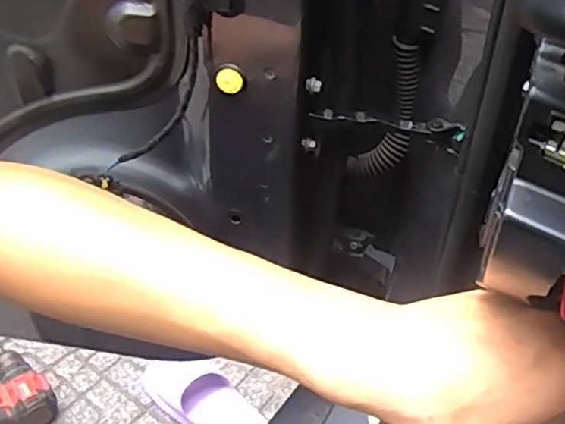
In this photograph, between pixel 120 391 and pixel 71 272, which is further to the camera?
pixel 120 391

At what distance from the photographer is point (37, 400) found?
1.032 m

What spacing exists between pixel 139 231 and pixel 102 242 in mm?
19

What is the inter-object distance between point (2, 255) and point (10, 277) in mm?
14

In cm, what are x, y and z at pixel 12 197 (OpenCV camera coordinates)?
(-14.0, -0.9, 33.8)

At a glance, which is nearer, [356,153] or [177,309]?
[177,309]

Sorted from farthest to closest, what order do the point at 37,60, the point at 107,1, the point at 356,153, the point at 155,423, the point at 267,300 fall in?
the point at 155,423 → the point at 356,153 → the point at 37,60 → the point at 107,1 → the point at 267,300

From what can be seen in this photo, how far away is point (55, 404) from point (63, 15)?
80.5cm

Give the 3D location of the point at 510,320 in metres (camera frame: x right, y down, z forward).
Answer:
(0.108, 0.051, 0.270)

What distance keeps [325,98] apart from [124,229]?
0.618ft

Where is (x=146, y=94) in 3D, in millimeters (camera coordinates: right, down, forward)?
(-96, -87, 447)

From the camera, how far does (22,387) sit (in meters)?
1.040

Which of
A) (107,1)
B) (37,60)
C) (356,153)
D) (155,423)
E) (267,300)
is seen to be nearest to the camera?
(267,300)

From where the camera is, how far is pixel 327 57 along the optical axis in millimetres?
423

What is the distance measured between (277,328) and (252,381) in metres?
0.854

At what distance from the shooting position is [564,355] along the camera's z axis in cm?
25.5

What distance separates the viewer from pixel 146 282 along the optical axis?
0.306 meters

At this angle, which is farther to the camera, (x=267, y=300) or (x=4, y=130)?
(x=4, y=130)

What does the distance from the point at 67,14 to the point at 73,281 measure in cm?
20.5

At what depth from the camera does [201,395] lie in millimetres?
1053

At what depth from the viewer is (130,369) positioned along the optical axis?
112.9 centimetres

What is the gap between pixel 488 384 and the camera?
0.839ft

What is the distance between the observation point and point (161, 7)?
0.399 meters
